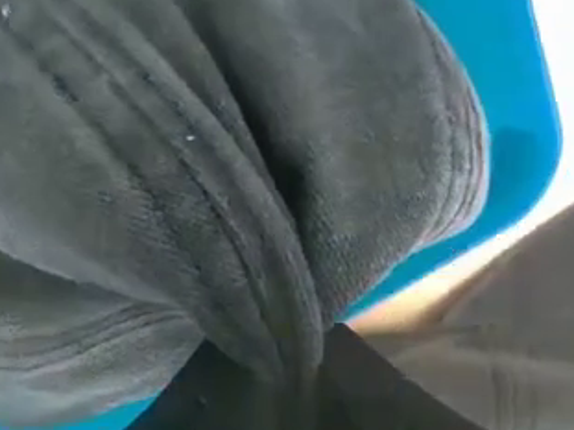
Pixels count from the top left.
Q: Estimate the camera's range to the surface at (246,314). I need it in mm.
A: 91 millimeters
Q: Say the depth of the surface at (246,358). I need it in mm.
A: 82 millimeters
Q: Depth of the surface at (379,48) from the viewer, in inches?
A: 4.2 inches
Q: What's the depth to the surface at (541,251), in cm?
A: 24.0 centimeters
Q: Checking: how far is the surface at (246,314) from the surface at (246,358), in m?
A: 0.010 meters
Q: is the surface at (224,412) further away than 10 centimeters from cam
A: no
